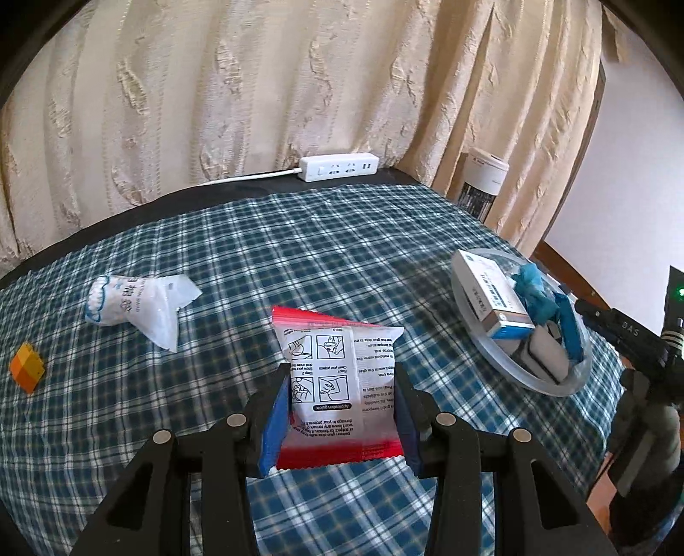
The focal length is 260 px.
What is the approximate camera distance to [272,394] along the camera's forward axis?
0.088 metres

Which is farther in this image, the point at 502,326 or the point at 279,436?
the point at 502,326

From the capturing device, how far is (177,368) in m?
0.183

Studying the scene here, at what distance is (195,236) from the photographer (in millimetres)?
308

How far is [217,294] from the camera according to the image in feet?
0.809

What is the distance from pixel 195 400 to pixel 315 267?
0.619ft

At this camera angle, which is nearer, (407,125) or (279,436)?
(279,436)

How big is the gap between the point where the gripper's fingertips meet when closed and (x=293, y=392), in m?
0.035

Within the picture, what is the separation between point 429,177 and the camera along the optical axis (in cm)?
57.9

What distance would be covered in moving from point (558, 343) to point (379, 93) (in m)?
0.520

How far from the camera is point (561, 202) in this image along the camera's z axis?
1701 mm

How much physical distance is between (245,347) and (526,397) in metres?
0.276

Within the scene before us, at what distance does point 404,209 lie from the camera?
17.24 inches

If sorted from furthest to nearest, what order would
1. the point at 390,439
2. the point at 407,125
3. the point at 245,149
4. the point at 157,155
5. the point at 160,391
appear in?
the point at 407,125, the point at 245,149, the point at 157,155, the point at 160,391, the point at 390,439

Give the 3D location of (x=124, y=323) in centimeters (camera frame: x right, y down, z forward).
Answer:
(-22.4, 2.4, 19.9)

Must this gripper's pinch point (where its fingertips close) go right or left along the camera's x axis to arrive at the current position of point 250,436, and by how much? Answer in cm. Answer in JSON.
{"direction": "left", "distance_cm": 2.8}

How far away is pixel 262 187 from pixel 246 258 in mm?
206

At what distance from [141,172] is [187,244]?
203 millimetres

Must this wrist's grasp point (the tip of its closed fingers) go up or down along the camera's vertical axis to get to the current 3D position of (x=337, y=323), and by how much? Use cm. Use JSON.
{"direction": "up", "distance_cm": 2.4}

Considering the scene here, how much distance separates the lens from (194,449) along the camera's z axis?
6.3cm

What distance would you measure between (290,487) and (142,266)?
0.957ft

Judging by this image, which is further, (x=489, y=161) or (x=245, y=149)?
(x=489, y=161)

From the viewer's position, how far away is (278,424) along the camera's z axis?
0.273 ft

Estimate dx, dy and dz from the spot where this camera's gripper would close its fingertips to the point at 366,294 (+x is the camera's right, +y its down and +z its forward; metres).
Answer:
(0.024, -0.041, 0.146)

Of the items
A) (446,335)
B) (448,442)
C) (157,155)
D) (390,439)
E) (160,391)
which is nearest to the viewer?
(448,442)

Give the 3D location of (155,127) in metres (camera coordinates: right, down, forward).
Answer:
(-0.297, -0.272, 0.267)

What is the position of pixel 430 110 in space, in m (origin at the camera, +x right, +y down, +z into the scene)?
(0.198, -0.435, 0.468)
